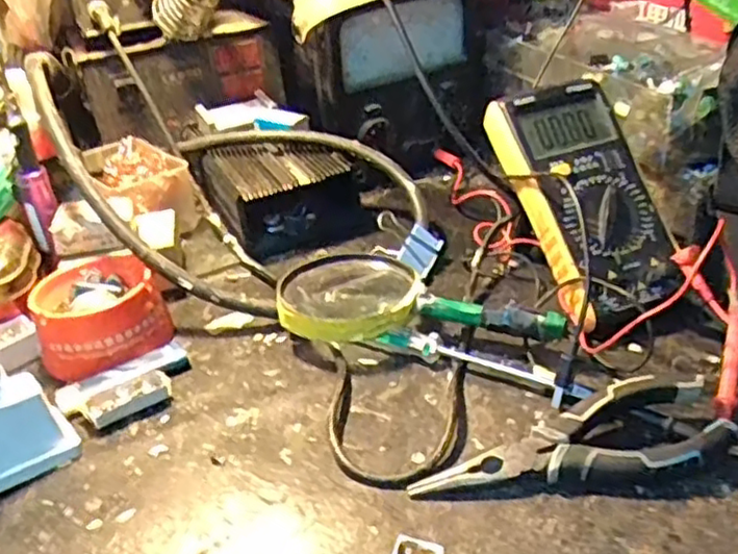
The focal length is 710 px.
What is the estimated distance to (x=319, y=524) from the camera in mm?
341

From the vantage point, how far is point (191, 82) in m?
0.700

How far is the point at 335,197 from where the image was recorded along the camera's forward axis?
25.44 inches

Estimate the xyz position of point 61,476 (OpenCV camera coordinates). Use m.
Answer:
(-0.167, 0.108, 0.387)

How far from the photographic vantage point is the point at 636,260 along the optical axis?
0.455 metres

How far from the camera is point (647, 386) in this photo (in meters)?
0.373

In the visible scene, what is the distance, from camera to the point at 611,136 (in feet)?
1.603

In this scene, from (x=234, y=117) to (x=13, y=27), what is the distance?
208 mm

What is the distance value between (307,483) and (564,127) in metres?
0.290

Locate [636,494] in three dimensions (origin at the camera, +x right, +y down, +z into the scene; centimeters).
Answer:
(13.1, 10.6, 34.8)

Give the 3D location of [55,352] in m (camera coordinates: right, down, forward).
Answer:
(-0.202, 0.049, 0.460)

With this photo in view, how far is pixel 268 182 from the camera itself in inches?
22.46

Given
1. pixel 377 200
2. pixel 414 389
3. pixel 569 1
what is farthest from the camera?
pixel 569 1

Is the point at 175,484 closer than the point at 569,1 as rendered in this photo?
Yes

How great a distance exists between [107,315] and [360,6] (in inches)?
12.68

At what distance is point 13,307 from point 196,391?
16.1 centimetres

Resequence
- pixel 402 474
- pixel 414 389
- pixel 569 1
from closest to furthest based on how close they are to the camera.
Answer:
pixel 402 474, pixel 414 389, pixel 569 1

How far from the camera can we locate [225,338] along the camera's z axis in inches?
19.40

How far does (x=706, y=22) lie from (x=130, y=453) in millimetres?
599

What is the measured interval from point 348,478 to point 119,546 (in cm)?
11.4

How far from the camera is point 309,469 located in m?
0.374

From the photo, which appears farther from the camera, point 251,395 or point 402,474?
point 251,395

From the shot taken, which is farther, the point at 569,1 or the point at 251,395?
the point at 569,1
